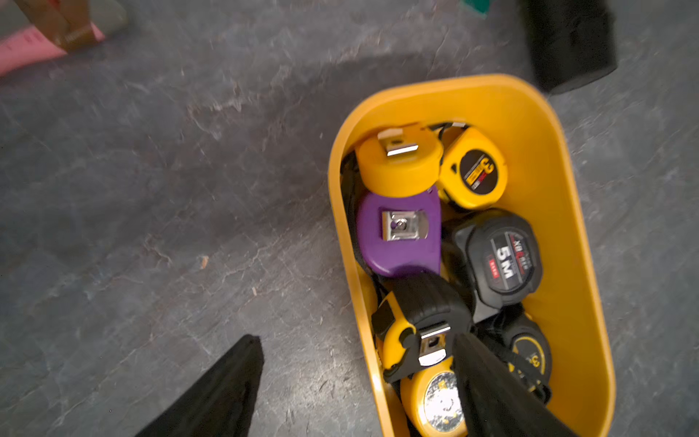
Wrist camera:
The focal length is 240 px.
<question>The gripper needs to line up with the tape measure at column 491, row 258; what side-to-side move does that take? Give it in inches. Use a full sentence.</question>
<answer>Measured left/right from the fingertips, the tape measure at column 491, row 258 sits 4.1 inches right.</answer>
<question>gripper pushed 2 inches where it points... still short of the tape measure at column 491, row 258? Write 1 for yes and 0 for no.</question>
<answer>1</answer>
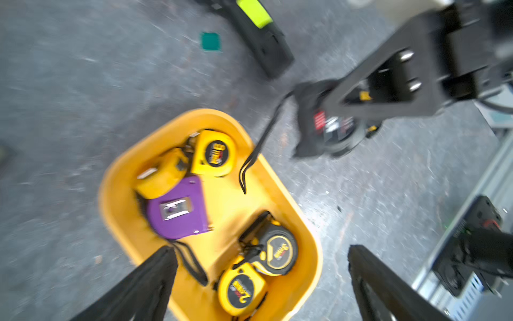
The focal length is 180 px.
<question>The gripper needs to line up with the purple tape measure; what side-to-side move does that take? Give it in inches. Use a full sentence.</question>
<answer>Measured left/right from the fingertips, the purple tape measure sits 3.9 inches left.</answer>
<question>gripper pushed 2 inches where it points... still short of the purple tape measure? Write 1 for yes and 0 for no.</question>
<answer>1</answer>
